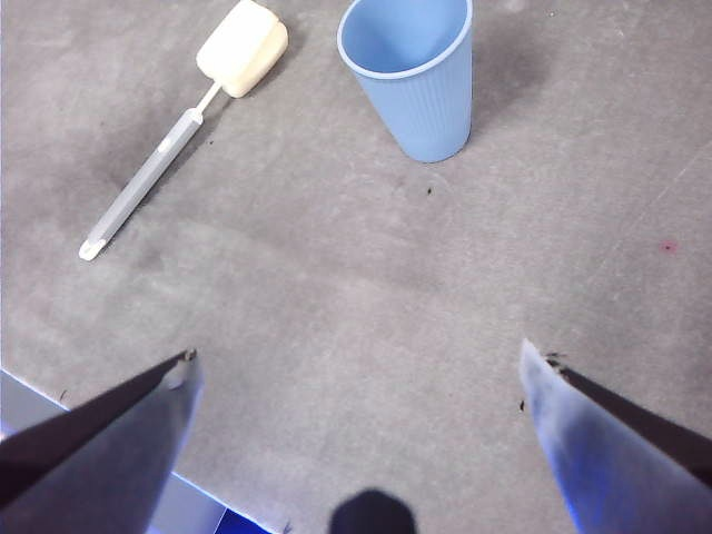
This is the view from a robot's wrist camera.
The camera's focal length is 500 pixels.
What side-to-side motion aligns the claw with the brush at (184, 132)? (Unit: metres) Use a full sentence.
The left/right displacement of the brush at (184, 132) relative to the tool tip is 0.165m left.
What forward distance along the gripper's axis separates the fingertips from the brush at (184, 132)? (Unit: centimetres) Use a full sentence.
The approach-axis offset between the TCP and the brush at (184, 132) is 36.0cm.
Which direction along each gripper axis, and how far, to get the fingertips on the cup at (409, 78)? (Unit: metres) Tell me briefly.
It's 0.026m right, 0.068m up and 0.191m forward in the gripper's frame.
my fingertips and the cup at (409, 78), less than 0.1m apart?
No.
